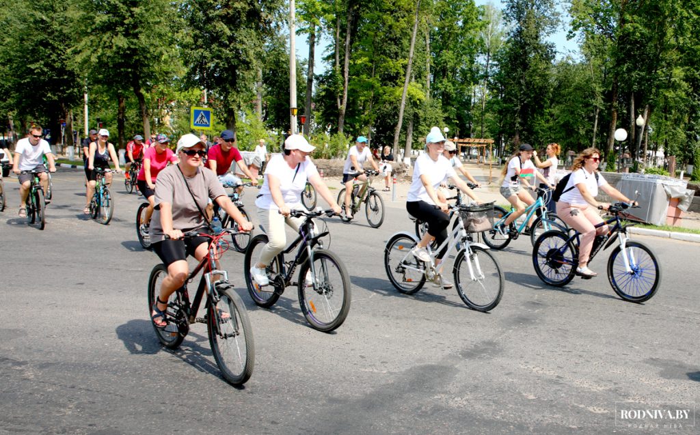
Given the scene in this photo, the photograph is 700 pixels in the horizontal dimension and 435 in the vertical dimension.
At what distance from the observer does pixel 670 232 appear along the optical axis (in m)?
13.5

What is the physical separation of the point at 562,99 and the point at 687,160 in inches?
572

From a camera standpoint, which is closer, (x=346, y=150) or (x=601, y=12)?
(x=346, y=150)

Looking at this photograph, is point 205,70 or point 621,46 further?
point 621,46

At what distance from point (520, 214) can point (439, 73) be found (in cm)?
6110

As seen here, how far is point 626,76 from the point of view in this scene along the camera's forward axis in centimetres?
3822

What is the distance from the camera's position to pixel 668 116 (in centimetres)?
4828

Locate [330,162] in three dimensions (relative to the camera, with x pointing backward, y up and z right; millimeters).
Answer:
(-28156, 2580, -919)

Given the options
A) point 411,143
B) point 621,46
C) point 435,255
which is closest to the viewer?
point 435,255

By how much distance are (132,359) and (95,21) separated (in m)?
30.7

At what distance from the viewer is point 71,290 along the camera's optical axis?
23.6 ft

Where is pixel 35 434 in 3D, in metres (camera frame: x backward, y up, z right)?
(-3.68, -1.34, -1.94)

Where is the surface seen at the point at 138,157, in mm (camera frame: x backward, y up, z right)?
(-16453, 1658, -5833)

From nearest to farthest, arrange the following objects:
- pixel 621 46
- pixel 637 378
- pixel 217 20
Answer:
pixel 637 378 → pixel 217 20 → pixel 621 46

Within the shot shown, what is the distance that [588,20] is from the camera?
122ft

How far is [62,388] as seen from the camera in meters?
4.36

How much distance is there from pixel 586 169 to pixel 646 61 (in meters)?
35.9

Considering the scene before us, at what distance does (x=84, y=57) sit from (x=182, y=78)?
525cm

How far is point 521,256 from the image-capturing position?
405 inches

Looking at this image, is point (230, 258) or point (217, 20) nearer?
point (230, 258)

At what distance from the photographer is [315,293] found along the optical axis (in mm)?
5891

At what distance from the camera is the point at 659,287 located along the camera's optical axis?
7.86 meters

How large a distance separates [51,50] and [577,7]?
36.5 metres
